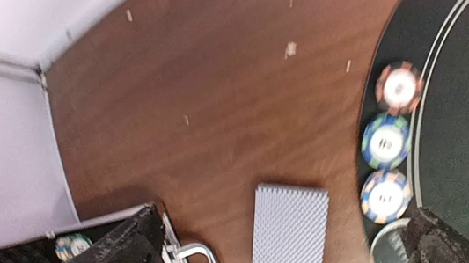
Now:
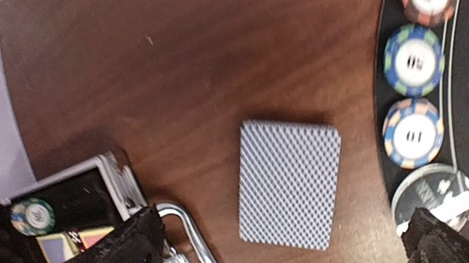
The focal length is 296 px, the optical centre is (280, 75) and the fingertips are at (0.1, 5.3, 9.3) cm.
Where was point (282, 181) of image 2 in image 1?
[285, 230]
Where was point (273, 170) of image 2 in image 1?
[278, 221]
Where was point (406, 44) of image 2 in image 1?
[379, 129]
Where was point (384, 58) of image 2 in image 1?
[362, 141]
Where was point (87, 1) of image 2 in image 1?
[132, 82]
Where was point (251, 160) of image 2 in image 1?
[262, 213]
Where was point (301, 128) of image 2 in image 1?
[300, 191]
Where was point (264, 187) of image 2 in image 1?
[271, 234]
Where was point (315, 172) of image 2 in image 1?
[310, 224]
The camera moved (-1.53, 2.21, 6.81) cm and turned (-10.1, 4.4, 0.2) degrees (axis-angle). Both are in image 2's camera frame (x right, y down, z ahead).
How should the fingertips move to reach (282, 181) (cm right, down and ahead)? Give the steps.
In image 1: (285, 230)
Lens distortion: large, but it has little effect on this depth
Corrected for the turn = (285, 230) rotated by (10.1, -4.4, -0.2) degrees = (263, 169)
Disparity in x = 263 - 282 = -19 px
Pixels from centre = 263 - 280 = -17 px
Depth = (focal length · move right - pixels from centre · move ahead) / disparity = (296 · (-1.53) - (-17) · 6.81) / (-19) = (-452.88 - (-115.77)) / (-19) = -337.11 / (-19) = 17.7 cm
Right of the camera ≈ 0.1 cm
Down from the camera ≈ 6.6 cm
From the fingertips = (right, down, depth) - fingertips = (0.1, 6.6, 17.7) - (0.1, 5.3, 9.3) = (0.0, 1.3, 8.4) cm
Would closing now pinch that exact spot? no
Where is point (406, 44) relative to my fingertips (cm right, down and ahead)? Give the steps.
In image 1: (379, 129)
Lens distortion: small
Corrected for the turn = (379, 129) rotated by (10.1, -4.4, -0.2) degrees = (353, 75)
Disparity in x = 353 - 406 = -53 px
Pixels from centre = 353 - 280 = 73 px
Depth = (focal length · move right - pixels from centre · move ahead) / disparity = (296 · (-1.53) - 73 · 6.81) / (-53) = (-452.88 - 497.13) / (-53) = -950.01 / (-53) = 17.9 cm
Right of the camera ≈ 8.1 cm
Down from the camera ≈ -2.0 cm
From the fingertips = (right, down, depth) - fingertips = (8.1, -2.0, 17.9) - (0.1, 5.3, 9.3) = (8.0, -7.3, 8.6) cm
Would closing now pinch that exact spot? no
